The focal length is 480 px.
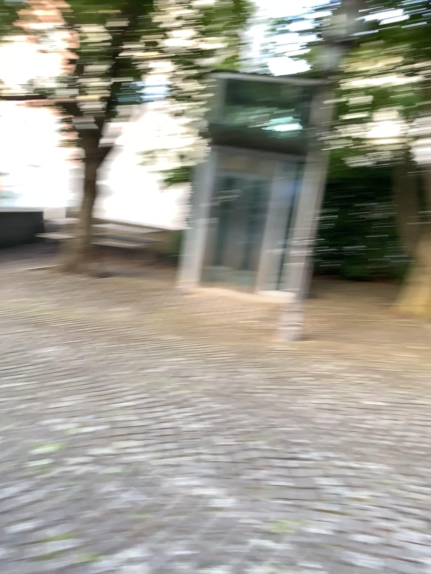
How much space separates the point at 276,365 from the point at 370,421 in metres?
1.21

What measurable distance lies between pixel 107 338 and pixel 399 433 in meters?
2.80

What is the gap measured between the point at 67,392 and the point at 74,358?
0.76 meters

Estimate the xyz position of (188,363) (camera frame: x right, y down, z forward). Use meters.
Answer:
(-0.23, 0.71, 4.12)

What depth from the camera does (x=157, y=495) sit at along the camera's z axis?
6.91 feet

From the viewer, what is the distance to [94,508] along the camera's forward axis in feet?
6.49

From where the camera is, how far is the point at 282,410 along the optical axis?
320 centimetres

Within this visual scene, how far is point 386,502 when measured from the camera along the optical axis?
2176 mm

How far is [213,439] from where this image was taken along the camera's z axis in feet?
8.80

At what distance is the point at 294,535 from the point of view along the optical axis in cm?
191

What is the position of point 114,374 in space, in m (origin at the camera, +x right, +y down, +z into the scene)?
(-0.77, 0.73, 3.68)

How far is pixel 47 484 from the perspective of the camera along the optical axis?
213cm

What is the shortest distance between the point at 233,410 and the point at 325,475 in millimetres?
875

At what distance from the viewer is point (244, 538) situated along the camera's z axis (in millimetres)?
1882

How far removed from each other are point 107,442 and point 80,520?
67 centimetres

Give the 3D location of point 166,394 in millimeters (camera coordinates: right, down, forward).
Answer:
(-340, 799, 3334)

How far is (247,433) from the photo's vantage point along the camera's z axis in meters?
2.80
